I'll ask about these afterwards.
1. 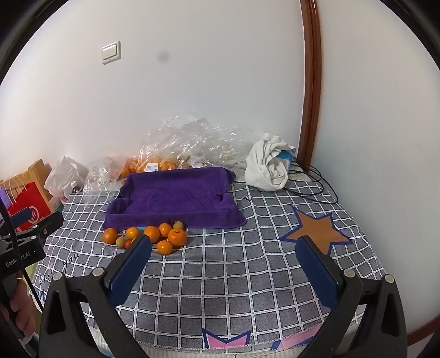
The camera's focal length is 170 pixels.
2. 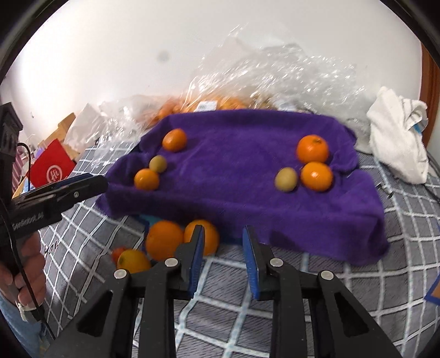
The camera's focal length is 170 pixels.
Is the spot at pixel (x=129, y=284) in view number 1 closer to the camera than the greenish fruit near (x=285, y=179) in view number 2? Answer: Yes
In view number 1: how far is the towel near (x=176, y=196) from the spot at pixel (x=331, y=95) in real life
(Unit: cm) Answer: 64.7 cm
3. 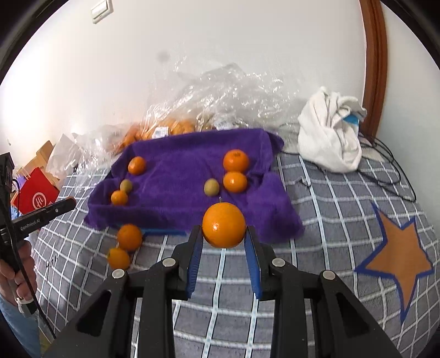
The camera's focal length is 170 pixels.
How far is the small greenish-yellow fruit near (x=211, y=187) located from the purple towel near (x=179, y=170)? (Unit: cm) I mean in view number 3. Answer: 10.3 cm
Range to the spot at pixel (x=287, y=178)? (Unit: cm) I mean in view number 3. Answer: 27.0 cm
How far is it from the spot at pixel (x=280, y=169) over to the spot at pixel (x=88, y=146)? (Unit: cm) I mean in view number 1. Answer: 83.9 cm
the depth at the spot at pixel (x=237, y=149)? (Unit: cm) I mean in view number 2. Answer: 25.1 cm
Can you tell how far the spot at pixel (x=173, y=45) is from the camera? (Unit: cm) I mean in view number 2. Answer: 33.5 cm
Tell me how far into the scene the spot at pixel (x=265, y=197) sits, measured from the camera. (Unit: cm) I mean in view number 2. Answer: 17.9 cm
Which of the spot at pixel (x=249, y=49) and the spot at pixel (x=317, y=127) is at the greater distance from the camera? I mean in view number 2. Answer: The spot at pixel (x=249, y=49)
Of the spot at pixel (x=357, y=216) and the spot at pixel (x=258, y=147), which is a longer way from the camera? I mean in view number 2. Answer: The spot at pixel (x=258, y=147)
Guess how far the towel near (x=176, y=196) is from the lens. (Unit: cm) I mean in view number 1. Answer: 49.1 cm
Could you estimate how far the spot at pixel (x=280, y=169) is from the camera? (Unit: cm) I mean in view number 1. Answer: 51.5 cm
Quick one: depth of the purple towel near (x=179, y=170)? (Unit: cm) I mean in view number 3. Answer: 32.1 cm
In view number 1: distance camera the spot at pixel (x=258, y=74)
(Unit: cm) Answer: 53.7 cm
